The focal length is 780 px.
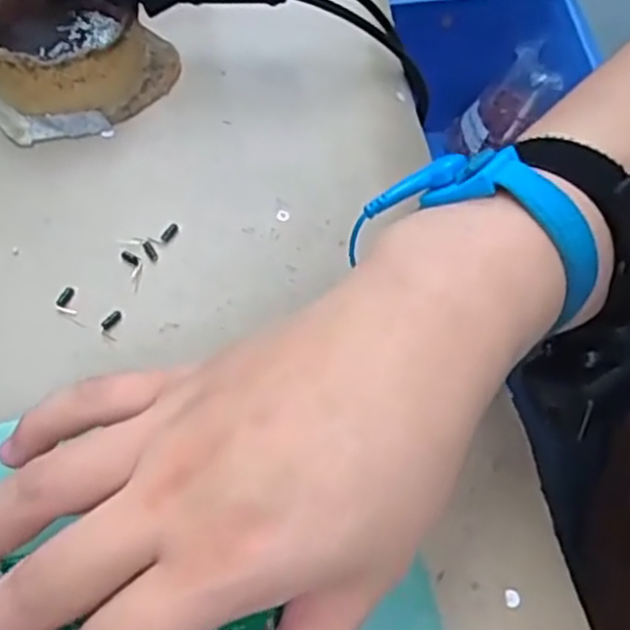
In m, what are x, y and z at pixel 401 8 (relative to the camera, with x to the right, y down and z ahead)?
(0.122, -0.432, 1.072)

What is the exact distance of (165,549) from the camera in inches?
8.64

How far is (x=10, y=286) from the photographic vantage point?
34.8cm

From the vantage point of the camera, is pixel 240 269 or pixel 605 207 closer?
pixel 605 207

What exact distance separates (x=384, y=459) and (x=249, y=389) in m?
0.044

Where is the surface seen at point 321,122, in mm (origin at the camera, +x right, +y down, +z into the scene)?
(3, -96, 384)

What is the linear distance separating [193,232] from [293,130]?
0.074m

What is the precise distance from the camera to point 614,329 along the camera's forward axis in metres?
0.289

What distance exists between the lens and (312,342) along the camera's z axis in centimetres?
23.6

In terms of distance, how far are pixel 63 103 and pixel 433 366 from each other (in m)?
0.242

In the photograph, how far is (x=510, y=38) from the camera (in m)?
1.142

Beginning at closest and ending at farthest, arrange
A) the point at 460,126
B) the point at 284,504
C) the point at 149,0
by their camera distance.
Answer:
1. the point at 284,504
2. the point at 149,0
3. the point at 460,126

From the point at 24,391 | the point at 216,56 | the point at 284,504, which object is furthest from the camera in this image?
the point at 216,56

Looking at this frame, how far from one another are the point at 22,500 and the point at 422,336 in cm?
12.6

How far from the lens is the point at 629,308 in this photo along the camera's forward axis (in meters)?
0.287

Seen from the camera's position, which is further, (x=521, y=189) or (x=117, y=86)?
(x=117, y=86)

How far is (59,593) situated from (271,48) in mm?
292

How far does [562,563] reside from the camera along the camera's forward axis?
31.4 cm

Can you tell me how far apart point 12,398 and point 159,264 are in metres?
0.083

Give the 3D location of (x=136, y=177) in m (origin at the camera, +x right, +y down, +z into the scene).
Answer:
(-0.086, -0.066, 0.373)

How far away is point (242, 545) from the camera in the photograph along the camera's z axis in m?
0.214

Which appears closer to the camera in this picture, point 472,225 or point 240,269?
point 472,225

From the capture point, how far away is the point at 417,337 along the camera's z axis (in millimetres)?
229
